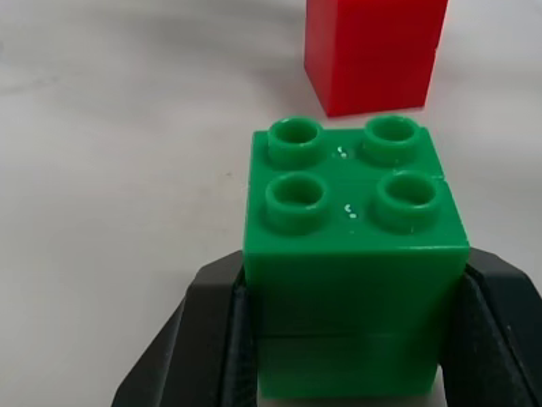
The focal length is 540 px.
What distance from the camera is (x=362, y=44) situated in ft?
0.470

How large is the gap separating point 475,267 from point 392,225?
1.6 centimetres

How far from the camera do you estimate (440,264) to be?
0.077m

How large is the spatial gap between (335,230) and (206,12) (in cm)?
14.5

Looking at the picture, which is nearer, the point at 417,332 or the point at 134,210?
the point at 417,332

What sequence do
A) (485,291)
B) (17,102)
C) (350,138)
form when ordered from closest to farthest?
(485,291), (350,138), (17,102)

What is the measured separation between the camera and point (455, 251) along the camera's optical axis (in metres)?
0.076

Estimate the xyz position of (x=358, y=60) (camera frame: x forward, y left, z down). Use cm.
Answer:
(14.6, -2.4, -3.8)

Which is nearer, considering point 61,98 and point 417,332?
point 417,332

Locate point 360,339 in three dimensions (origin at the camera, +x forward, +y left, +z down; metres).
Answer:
(0.089, -0.015, 0.023)

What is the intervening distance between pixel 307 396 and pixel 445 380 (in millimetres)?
25

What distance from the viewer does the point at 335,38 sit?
141mm

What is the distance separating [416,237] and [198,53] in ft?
0.409

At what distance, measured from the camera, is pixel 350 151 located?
9.8cm

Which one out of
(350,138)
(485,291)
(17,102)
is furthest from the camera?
(17,102)

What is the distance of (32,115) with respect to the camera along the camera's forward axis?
157 millimetres

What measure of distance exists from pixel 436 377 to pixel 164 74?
125 mm

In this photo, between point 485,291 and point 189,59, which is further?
point 189,59

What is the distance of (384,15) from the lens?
0.139 metres

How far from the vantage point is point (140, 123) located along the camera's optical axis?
154mm

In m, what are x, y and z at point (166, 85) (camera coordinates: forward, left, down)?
(0.168, 0.032, -0.036)

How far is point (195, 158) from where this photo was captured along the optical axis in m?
0.144

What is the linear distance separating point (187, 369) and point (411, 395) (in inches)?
1.72
